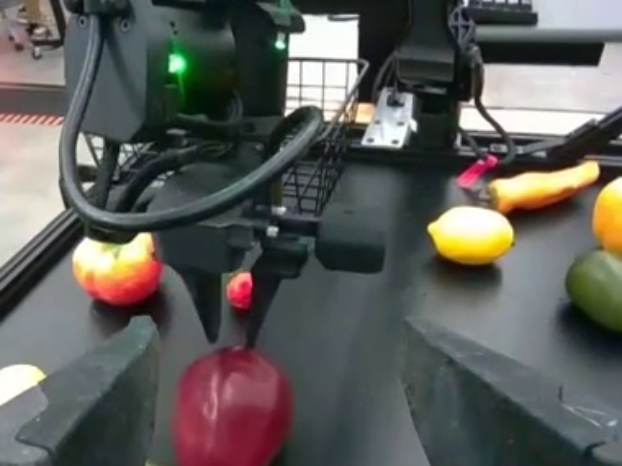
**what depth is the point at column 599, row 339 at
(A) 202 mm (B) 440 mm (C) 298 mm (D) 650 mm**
B

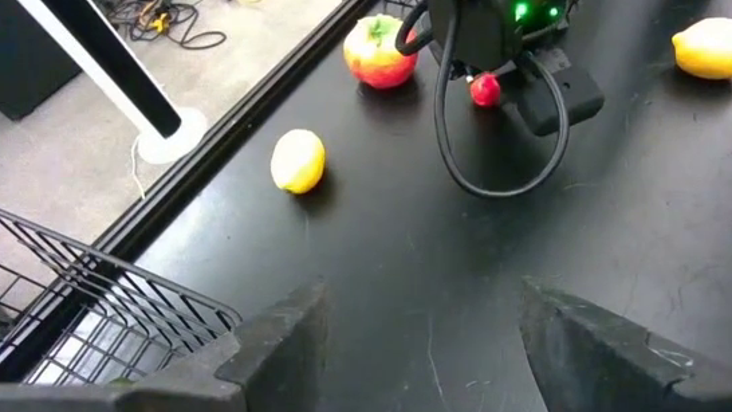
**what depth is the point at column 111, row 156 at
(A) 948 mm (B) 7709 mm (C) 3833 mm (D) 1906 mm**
D

